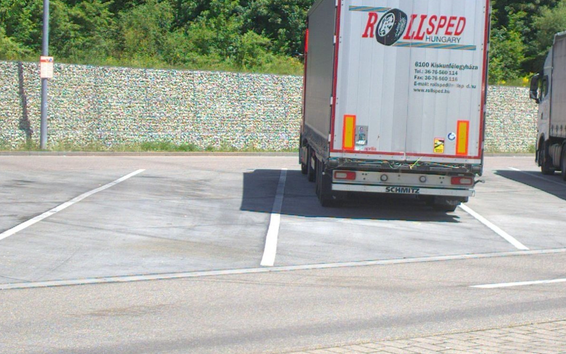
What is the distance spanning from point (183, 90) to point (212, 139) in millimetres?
1829

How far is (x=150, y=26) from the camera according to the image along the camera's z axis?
179ft

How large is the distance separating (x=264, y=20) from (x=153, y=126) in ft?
30.9

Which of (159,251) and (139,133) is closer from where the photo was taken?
(159,251)

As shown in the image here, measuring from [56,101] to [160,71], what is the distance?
4.29 m

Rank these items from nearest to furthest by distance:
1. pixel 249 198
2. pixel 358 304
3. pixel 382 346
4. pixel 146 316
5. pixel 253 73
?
pixel 382 346 → pixel 146 316 → pixel 358 304 → pixel 249 198 → pixel 253 73

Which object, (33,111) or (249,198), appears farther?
(33,111)

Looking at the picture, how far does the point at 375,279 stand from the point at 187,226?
6.95 m

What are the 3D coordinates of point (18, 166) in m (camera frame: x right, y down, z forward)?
(-6.21, -0.23, 38.43)

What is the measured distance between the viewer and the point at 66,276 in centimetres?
1720

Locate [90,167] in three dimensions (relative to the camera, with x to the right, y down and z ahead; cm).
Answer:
(-467, -24, 3971)

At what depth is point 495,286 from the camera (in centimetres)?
1650

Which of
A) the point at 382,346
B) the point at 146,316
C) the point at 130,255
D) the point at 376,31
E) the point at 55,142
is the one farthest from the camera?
the point at 55,142

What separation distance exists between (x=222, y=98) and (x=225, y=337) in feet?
138

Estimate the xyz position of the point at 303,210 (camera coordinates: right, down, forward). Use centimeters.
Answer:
(35, 57, 2784)

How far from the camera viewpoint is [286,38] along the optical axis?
200 feet

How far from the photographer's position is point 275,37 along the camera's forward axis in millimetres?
57497

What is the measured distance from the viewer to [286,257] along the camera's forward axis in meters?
20.0

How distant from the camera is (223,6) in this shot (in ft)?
189

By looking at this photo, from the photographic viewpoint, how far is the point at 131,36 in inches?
2185

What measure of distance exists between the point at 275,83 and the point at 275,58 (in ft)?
8.15

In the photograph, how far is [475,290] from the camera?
16044 mm

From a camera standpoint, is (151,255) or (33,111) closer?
(151,255)
